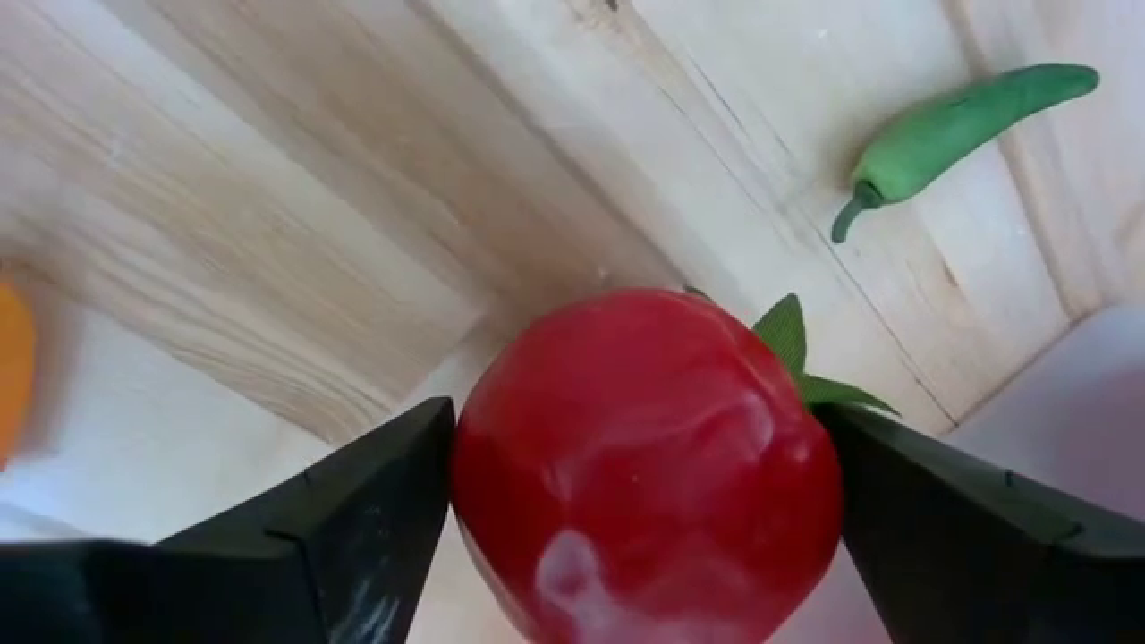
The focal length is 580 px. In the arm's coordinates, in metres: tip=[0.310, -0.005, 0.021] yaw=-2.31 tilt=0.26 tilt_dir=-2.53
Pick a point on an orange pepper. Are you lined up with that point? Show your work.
Orange pepper: at (18, 324)
Where the gripper would land: (635, 424)
Offset right in the picture ≈ -0.100 m
Offset up in the picture ≈ 0.024 m
Picture right, in the arm's axes = (cos(yaw), sin(yaw)) = (cos(-2.31), sin(-2.31)) = (-0.674, -0.739)
Picture up, in the arm's axes = (-sin(yaw), cos(yaw)) = (0.739, -0.674)
Move = offset right × picture right + offset up × picture up = -0.100 × (-0.674, -0.739) + 0.024 × (0.739, -0.674) = (0.085, 0.058) m
Goal = tip + move = (0.310, -0.005) + (0.085, 0.058) = (0.395, 0.053) m
Length of the move = √(0.085² + 0.058²) = 0.103 m
Lined up (within 0.02 m)? 0.103 ≥ 0.02, so no
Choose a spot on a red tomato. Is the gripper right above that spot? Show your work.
Red tomato: at (650, 485)
Where the gripper would land: (635, 424)
Offset right in the picture ≈ -0.009 m, after correcting for the viewing angle (in raw pixels, the point is right of the landing spot)
Offset up in the picture ≈ 0.010 m, after correcting for the viewing angle (in raw pixels, the point is below the landing spot)
Picture right, in the arm's axes = (cos(yaw), sin(yaw)) = (cos(-2.31), sin(-2.31)) = (-0.674, -0.739)
Picture up, in the arm's axes = (-sin(yaw), cos(yaw)) = (0.739, -0.674)
Move = offset right × picture right + offset up × picture up = -0.009 × (-0.674, -0.739) + 0.010 × (0.739, -0.674) = (0.013, 0.000) m
Goal = tip + move = (0.310, -0.005) + (0.013, 0.000) = (0.323, -0.005) m
Length of the move = √(0.013² + 0.000²) = 0.013 m
Lined up (within 0.02 m)? 0.013 < 0.02, so yes
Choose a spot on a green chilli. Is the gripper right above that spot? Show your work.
Green chilli: at (943, 127)
Where the gripper would land: (635, 424)
Offset right in the picture ≈ 0.076 m
Offset up in the picture ≈ 0.050 m
Picture right, in the arm's axes = (cos(yaw), sin(yaw)) = (cos(-2.31), sin(-2.31)) = (-0.674, -0.739)
Picture up, in the arm's axes = (-sin(yaw), cos(yaw)) = (0.739, -0.674)
Move = offset right × picture right + offset up × picture up = 0.076 × (-0.674, -0.739) + 0.050 × (0.739, -0.674) = (-0.014, -0.090) m
Goal = tip + move = (0.310, -0.005) + (-0.014, -0.090) = (0.296, -0.095) m
Length of the move = √((-0.014)² + (-0.090)²) = 0.091 m
Lined up (within 0.02 m)? 0.091 ≥ 0.02, so no
